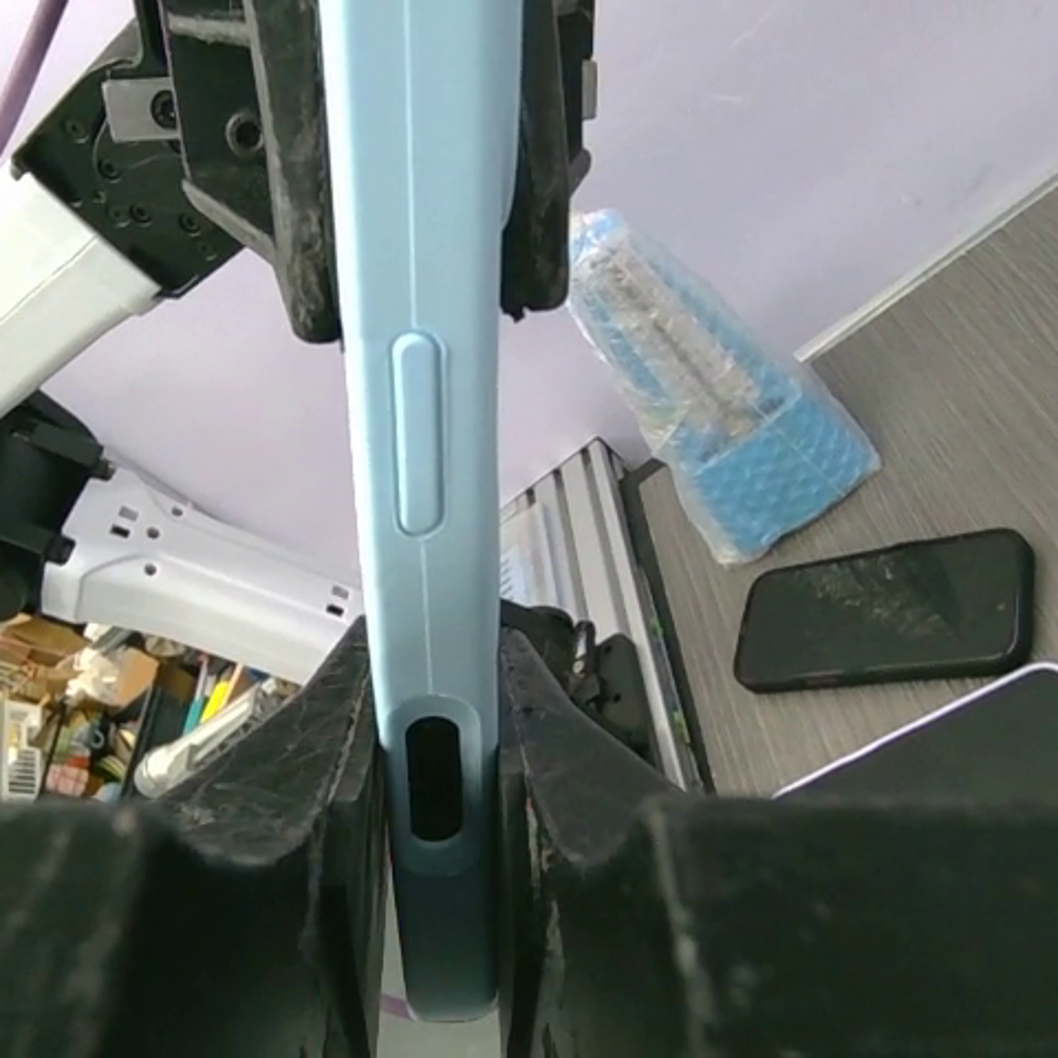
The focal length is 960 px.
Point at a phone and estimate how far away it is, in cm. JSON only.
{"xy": [913, 611], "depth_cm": 46.8}
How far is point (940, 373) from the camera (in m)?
0.56
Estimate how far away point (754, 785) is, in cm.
49.2
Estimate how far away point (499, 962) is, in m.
0.11
